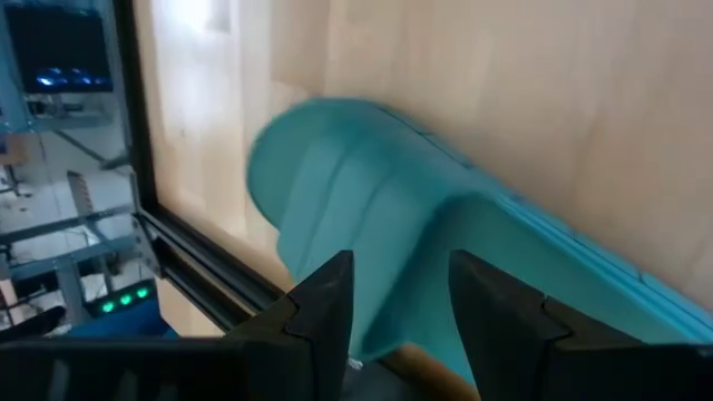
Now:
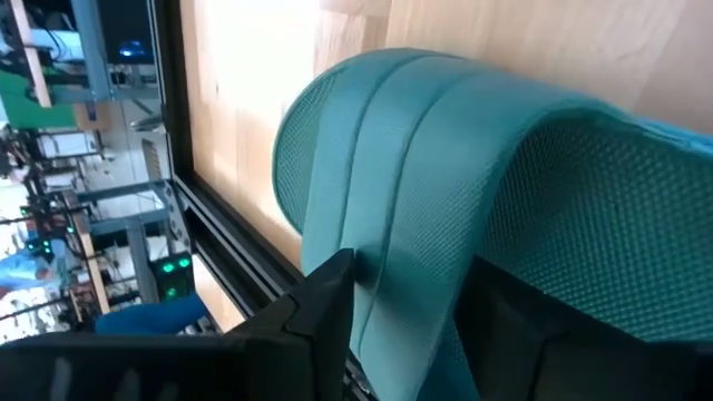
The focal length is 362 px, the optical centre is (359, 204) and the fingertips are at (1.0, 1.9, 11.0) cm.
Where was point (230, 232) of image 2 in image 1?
[203, 255]
